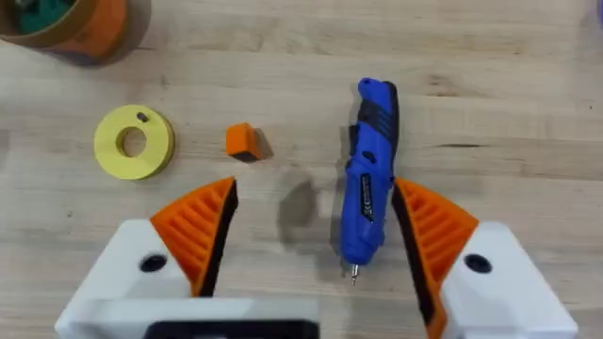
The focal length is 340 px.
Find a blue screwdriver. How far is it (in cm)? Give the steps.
Location: (373, 132)
Endpoints: (362, 264), (378, 80)
Size in pixels = sqrt((378 - 362)**2 + (264 - 80)**2) = 185 px
True size ~ 20.5 cm
Depth = focal length * true size / size in pixels = 340 * 20.5 / 185 = 37.7 cm
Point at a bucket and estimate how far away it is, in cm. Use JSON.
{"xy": [82, 38], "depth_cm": 37.0}
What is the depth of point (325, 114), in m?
0.425
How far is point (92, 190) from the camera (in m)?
0.421
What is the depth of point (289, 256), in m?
0.412
